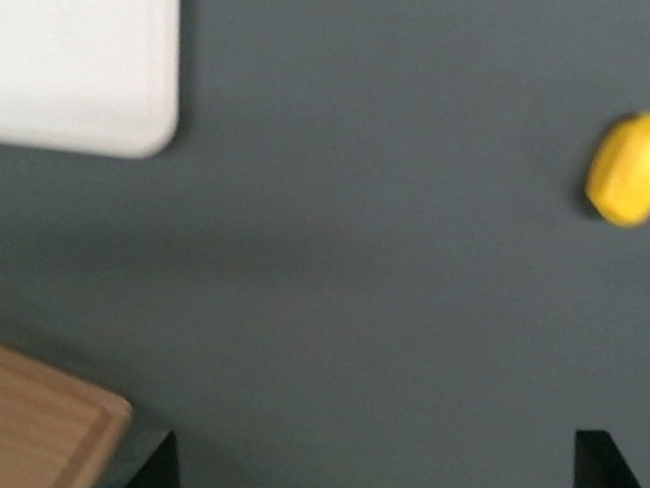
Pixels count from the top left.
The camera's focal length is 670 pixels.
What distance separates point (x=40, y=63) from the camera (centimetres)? 47.4
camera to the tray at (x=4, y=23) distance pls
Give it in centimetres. 46.5
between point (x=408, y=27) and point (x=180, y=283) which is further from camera point (x=180, y=283)
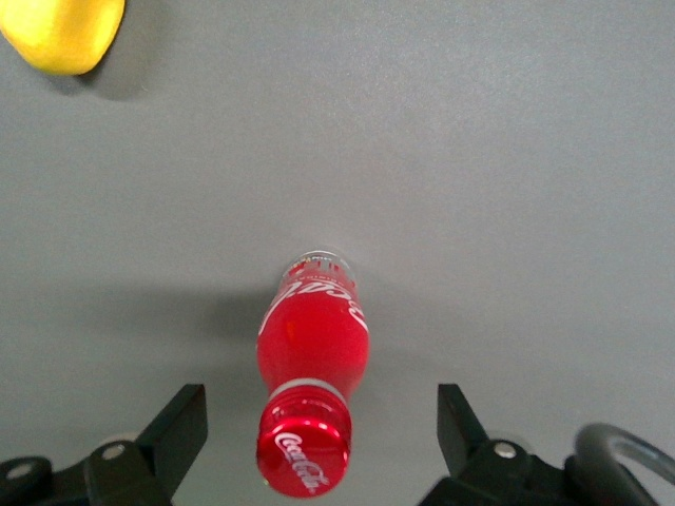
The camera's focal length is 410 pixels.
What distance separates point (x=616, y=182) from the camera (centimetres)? 29.0
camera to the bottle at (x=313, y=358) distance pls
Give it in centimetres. 14.3
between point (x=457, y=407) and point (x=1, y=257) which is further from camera point (x=1, y=257)
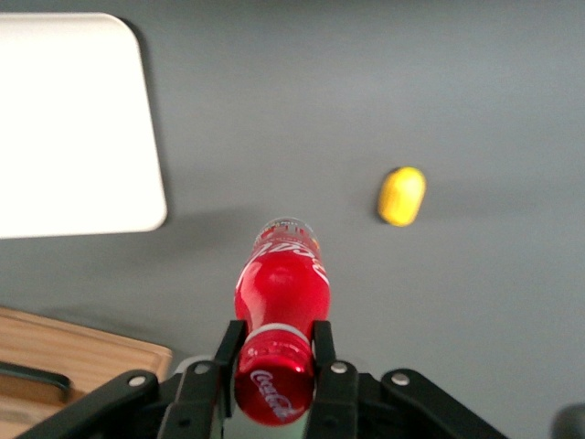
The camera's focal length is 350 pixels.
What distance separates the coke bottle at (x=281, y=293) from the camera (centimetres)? 15.9
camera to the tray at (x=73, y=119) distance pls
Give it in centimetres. 43.5
